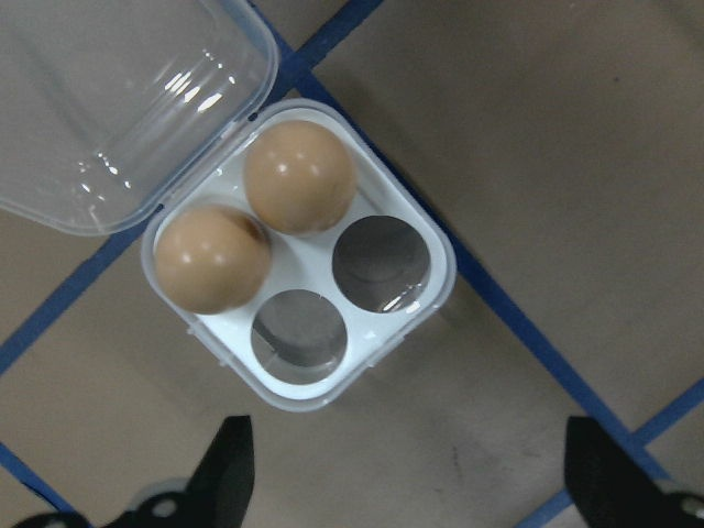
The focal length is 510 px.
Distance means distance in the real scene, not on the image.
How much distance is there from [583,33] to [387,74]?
0.087 meters

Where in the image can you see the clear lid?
(122,100)

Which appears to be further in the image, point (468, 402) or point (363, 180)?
point (468, 402)

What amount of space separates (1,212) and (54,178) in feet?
0.112

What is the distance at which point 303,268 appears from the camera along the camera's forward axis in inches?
8.28

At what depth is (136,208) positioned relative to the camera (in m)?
0.240

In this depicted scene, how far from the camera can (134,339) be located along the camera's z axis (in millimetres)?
253

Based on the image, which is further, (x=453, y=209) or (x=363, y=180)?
(x=453, y=209)

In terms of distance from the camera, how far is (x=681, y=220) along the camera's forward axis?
234 millimetres

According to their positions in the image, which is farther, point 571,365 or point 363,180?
point 571,365

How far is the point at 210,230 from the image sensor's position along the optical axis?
18.3 centimetres

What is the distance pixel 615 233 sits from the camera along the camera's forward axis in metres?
0.236

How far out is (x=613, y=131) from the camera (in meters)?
0.228

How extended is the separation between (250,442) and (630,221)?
0.640 feet

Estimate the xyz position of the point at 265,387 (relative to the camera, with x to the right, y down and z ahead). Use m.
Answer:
(-0.038, 0.052, 0.215)

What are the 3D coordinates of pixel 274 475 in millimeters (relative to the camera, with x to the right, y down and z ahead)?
(-43, 110, 264)

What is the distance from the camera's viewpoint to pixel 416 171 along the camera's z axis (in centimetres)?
23.3
